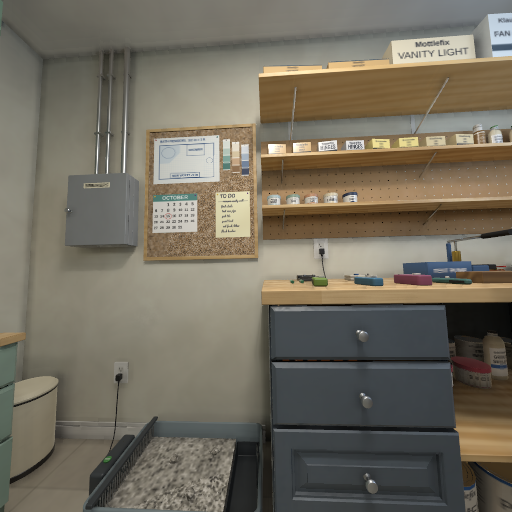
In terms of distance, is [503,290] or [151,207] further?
[151,207]

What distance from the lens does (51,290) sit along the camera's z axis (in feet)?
4.045

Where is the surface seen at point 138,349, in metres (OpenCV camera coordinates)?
(-0.703, 0.560, 1.177)

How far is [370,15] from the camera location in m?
1.157

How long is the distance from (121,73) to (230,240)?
4.469ft

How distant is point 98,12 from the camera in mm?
1120

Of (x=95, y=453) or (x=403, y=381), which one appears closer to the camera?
(x=403, y=381)

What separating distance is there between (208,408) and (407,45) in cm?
221.8

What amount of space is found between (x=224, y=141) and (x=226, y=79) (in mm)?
430

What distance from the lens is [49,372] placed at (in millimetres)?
1195

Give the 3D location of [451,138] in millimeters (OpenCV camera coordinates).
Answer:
(1074, -646, 1081)

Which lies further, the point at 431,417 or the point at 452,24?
the point at 452,24

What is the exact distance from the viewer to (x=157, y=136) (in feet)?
4.129

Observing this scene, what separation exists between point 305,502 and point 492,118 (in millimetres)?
2043

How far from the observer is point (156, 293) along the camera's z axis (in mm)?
1197

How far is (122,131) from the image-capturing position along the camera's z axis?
124.9 cm

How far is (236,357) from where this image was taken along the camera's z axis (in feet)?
3.754

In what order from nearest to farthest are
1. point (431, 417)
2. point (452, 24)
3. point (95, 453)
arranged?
point (431, 417), point (95, 453), point (452, 24)

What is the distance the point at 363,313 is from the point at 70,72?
2.245m

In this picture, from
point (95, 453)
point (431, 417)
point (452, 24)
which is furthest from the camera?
point (452, 24)

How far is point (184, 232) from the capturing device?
1203 millimetres

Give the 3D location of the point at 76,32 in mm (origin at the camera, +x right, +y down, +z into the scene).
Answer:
(-1105, -1376, 1211)

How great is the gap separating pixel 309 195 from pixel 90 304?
1.467m
